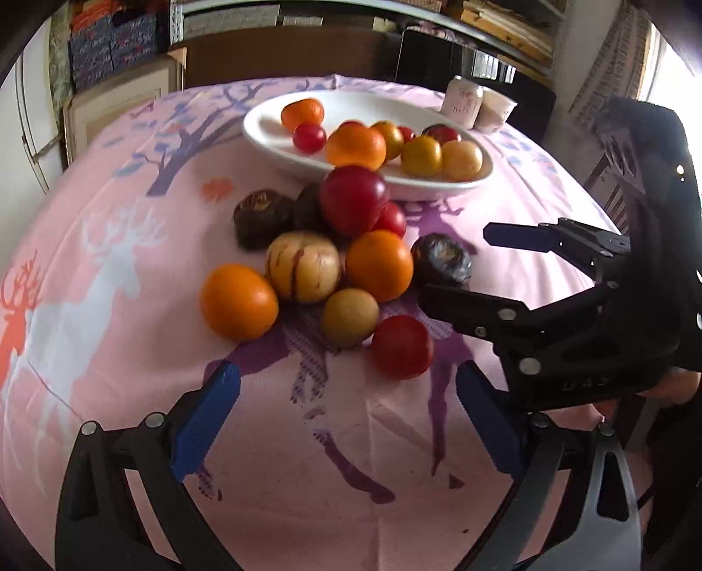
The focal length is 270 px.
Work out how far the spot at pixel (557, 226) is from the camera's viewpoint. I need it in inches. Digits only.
5.6
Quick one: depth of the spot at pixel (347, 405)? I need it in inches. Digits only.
4.6
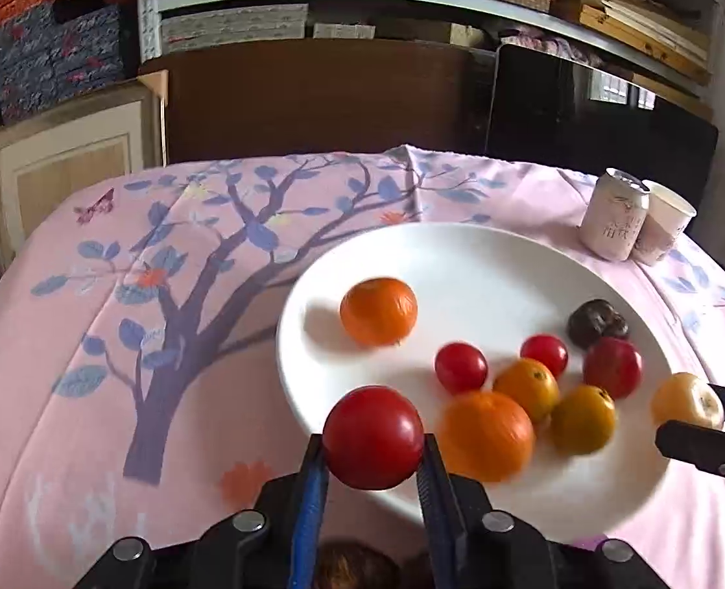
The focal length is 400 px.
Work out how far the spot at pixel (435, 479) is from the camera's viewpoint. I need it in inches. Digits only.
3.5
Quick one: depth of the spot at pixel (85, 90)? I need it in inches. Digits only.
34.0
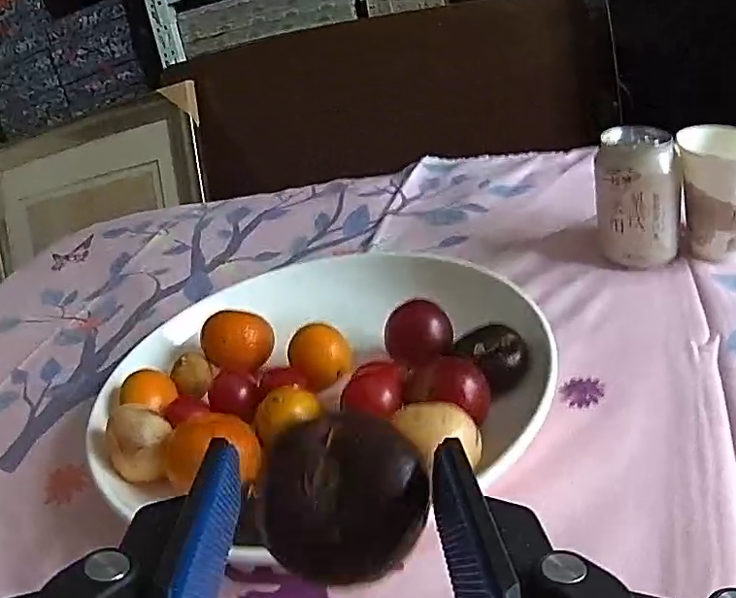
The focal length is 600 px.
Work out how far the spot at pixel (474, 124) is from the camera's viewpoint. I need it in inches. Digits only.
44.6
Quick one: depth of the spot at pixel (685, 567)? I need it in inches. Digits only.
7.9
